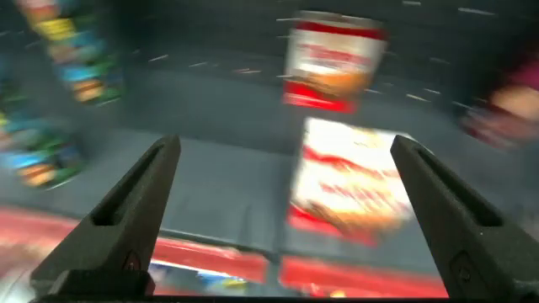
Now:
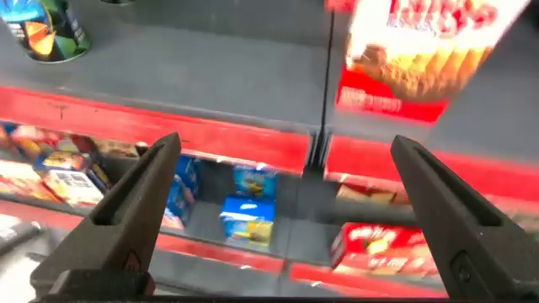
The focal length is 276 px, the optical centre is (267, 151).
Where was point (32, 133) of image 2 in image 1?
hidden
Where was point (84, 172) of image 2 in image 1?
hidden
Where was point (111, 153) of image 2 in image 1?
hidden
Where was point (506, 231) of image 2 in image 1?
on the gripper
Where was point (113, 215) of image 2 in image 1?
on the gripper
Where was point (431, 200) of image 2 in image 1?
on the gripper
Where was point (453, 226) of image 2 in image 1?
on the gripper
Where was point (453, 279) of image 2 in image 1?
on the gripper
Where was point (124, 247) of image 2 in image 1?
on the gripper
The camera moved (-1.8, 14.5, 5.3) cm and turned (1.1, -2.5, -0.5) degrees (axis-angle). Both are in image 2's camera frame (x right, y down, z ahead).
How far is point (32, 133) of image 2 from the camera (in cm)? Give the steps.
In image 1: hidden, so can't triangulate
Estimated depth: about 45.8 cm
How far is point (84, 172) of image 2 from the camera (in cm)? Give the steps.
In image 1: hidden, so can't triangulate
Estimated depth: about 36.6 cm
